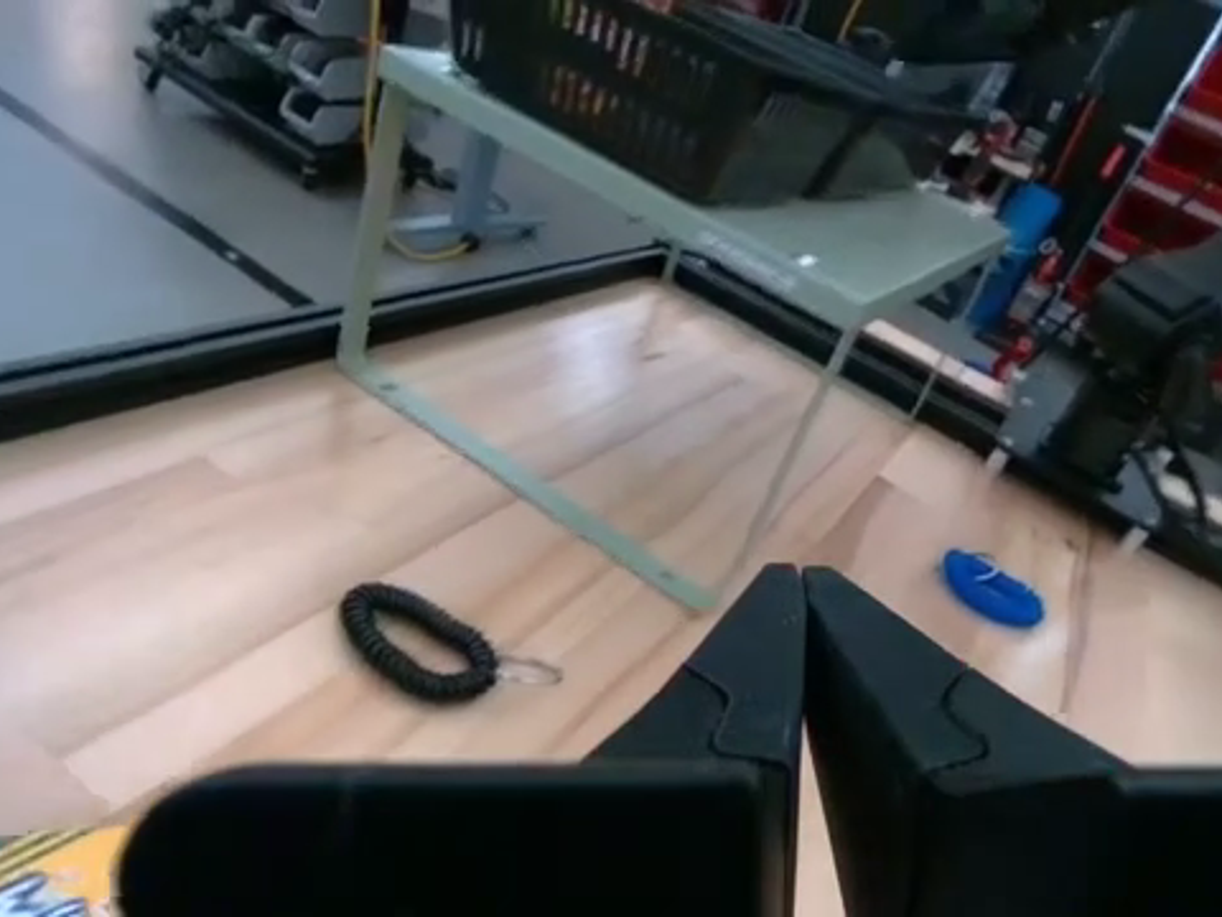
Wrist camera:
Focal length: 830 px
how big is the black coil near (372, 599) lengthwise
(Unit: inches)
2.3 in
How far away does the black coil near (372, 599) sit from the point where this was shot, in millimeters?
286 mm
